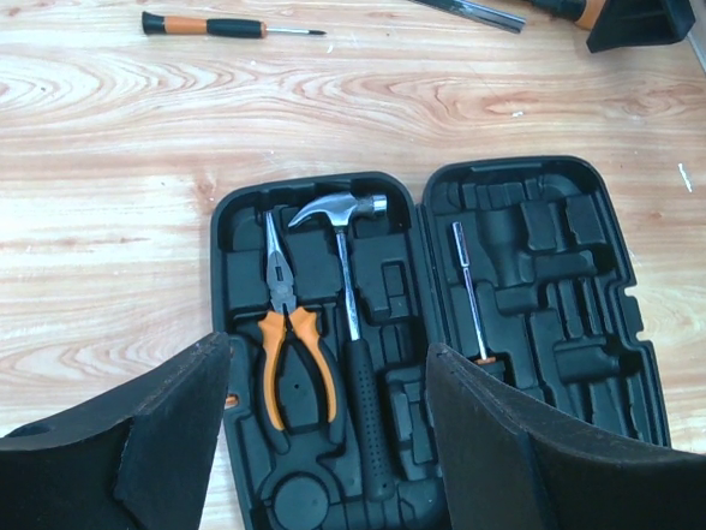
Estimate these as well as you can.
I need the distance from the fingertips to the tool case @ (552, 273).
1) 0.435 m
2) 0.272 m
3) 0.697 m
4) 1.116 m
2

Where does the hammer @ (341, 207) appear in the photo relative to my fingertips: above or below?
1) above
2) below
1

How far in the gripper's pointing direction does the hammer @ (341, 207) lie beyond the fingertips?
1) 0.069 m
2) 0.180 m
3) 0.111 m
2

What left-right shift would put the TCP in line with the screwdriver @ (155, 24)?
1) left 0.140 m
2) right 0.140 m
1

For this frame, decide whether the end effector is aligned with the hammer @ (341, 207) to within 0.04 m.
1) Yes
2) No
2

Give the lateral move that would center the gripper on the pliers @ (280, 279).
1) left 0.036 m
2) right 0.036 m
1

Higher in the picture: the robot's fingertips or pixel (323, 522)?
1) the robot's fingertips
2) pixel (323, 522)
1

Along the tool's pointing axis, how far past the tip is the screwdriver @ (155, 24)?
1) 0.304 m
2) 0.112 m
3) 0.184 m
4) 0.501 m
1

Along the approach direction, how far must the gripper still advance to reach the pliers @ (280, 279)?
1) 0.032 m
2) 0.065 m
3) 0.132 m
3

